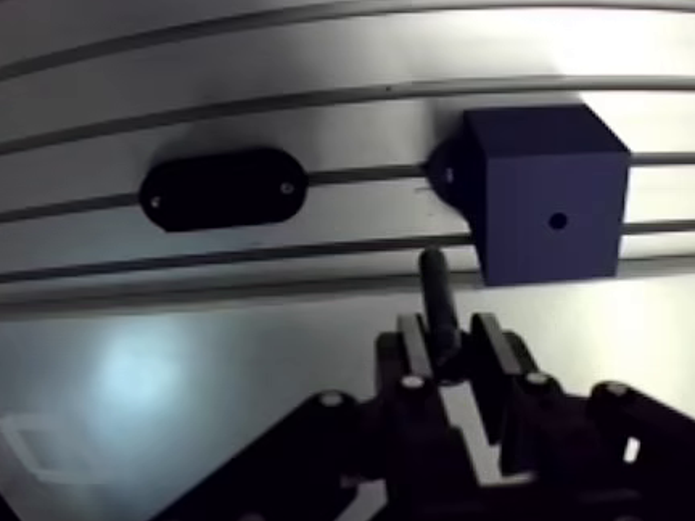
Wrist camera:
Is the bolt seen at (435, 283) at less than 100 mm from the camera? Yes or no?
No.
Depth reading at the spot at (143, 111)?
345 mm.
What's the depth of the spot at (475, 86) in this frame?
339 mm.
